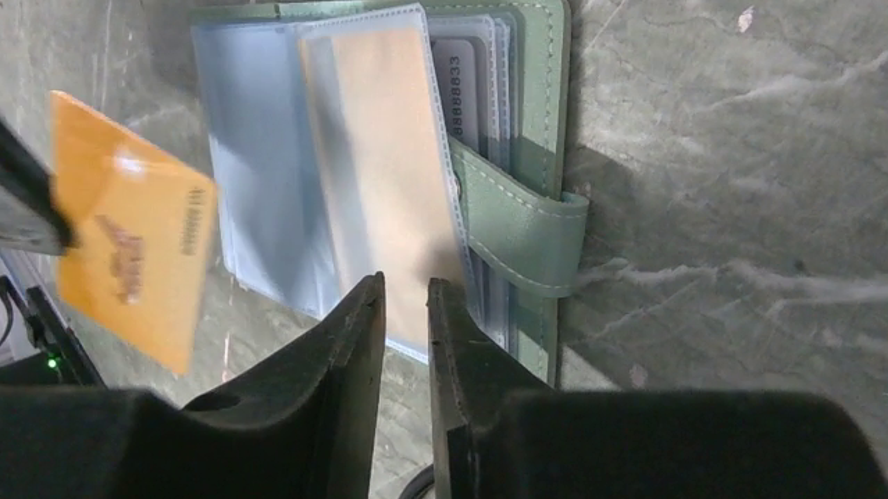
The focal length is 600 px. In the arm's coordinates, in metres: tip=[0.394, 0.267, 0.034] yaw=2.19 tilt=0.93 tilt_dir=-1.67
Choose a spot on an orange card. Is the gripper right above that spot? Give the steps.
Orange card: pixel (136, 202)
Spot straight below the gripper: (459, 267)
Error right in the picture: about -0.070 m
Error up in the picture: about 0.016 m
Picture right, in the arm's axes = (cos(yaw), sin(yaw)) = (cos(2.19), sin(2.19)) = (-0.580, 0.814)
Picture up, in the arm's axes = (-sin(yaw), cos(yaw)) = (-0.814, -0.580)
Move = error right * picture right + error up * picture up = -0.070 * (-0.580, 0.814) + 0.016 * (-0.814, -0.580) = (0.028, -0.066) m
New position = tip + move = (0.394, 0.267) + (0.028, -0.066) = (0.422, 0.201) m
Distance to move = sqrt(0.028^2 + (-0.066)^2) = 0.072 m
Lined up (within 0.02 m)? 0.072 >= 0.02, so no
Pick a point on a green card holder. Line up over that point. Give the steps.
Green card holder: pixel (525, 217)
Spot straight below the gripper: (459, 267)
Error right in the picture: about 0.028 m
Error up in the picture: about 0.023 m
Picture right, in the arm's axes = (cos(yaw), sin(yaw)) = (cos(2.19), sin(2.19)) = (-0.580, 0.814)
Picture up, in the arm's axes = (-sin(yaw), cos(yaw)) = (-0.814, -0.580)
Move = error right * picture right + error up * picture up = 0.028 * (-0.580, 0.814) + 0.023 * (-0.814, -0.580) = (-0.035, 0.009) m
New position = tip + move = (0.394, 0.267) + (-0.035, 0.009) = (0.359, 0.276) m
Distance to move = sqrt((-0.035)^2 + 0.009^2) = 0.036 m
Lined up to begin with (within 0.02 m)? 0.036 >= 0.02, so no
